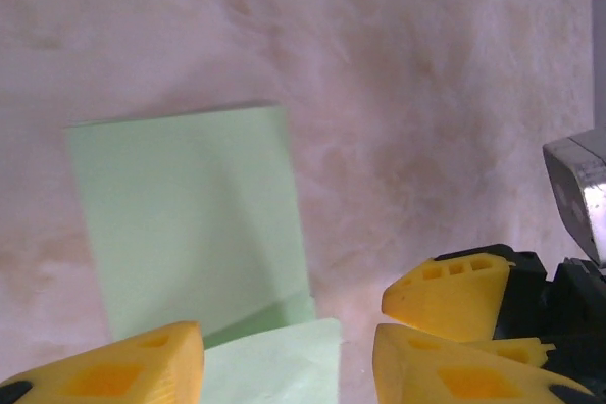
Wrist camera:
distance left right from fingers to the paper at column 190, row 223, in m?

left: 0.042 m

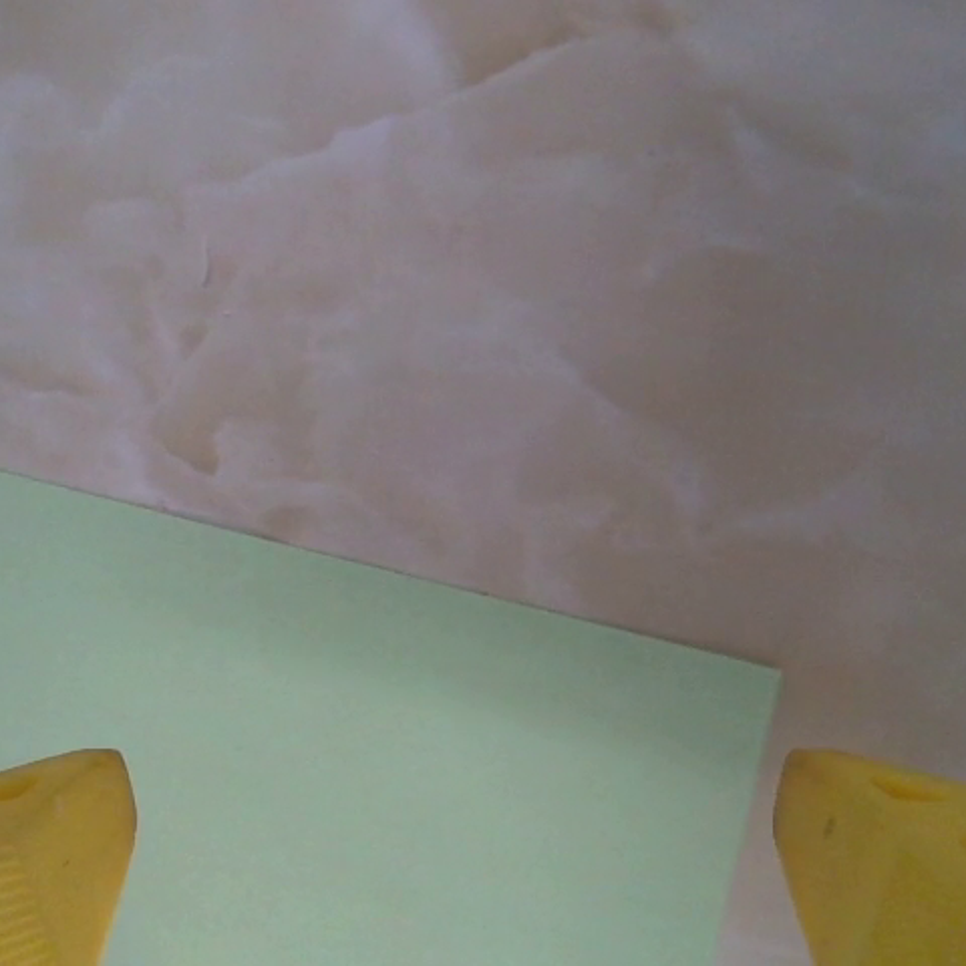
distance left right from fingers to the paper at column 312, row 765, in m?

left: 0.023 m

